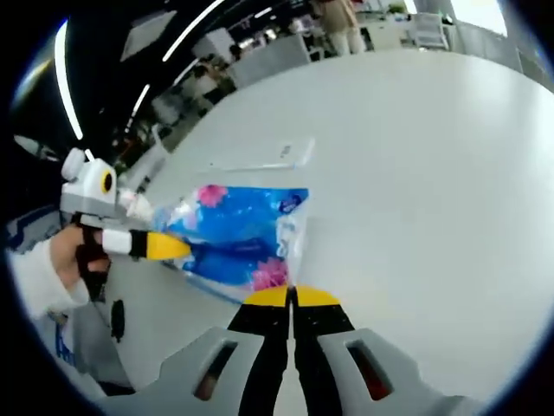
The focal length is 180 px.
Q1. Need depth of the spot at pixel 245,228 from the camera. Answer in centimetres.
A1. roughly 16.0 centimetres

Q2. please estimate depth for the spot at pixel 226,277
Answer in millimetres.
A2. roughly 151 millimetres

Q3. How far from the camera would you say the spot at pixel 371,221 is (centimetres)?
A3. roughly 15.2 centimetres

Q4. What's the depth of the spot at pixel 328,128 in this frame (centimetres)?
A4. roughly 26.1 centimetres

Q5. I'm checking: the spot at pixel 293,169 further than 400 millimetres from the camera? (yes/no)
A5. no

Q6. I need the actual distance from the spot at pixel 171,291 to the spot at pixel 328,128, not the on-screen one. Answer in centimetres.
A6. roughly 34.7 centimetres

